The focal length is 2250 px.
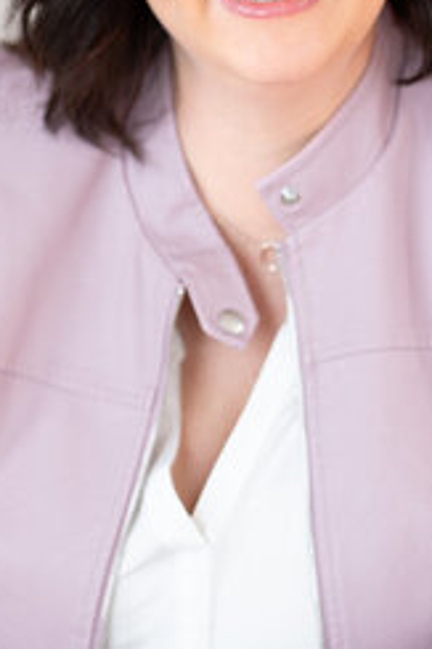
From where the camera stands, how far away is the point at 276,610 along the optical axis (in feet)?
5.28

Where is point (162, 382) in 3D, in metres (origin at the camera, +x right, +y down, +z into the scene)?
(-0.04, 0.04, 1.62)

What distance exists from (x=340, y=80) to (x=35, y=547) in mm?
404

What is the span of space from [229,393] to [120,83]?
0.25 m

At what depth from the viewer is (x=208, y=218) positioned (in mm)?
1635

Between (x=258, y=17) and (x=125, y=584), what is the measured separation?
0.42m

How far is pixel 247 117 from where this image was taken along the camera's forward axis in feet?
5.46

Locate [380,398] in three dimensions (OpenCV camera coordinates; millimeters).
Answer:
(115, 52, 1580)

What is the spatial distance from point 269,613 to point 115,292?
0.84 ft

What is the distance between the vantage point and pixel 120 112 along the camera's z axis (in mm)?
1705

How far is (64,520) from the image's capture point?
162 centimetres

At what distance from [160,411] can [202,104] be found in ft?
0.78

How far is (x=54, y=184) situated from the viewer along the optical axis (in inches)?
66.3

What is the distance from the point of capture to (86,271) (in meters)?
1.67

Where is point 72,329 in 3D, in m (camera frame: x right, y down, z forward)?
(-0.10, 0.00, 1.65)

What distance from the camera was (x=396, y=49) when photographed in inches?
66.5

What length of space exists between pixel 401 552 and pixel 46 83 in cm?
47

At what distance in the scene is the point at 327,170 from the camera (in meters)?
1.61
